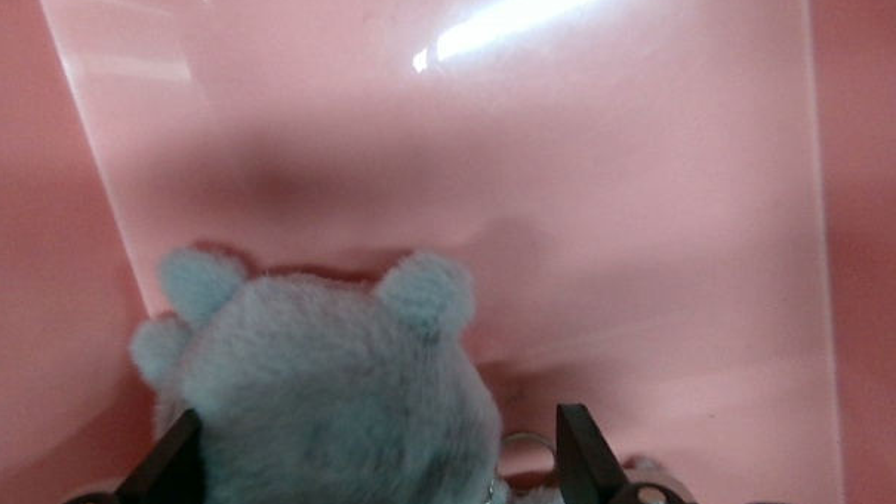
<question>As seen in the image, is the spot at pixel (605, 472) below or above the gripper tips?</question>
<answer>Below.</answer>
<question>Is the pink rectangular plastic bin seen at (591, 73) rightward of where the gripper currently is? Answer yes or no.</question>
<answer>Yes.</answer>
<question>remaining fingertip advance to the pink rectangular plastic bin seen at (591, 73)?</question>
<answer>0.013 m.</answer>
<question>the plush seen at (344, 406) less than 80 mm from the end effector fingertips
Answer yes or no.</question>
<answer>Yes.</answer>
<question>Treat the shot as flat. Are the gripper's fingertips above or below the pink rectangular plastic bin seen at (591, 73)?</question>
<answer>Below.</answer>
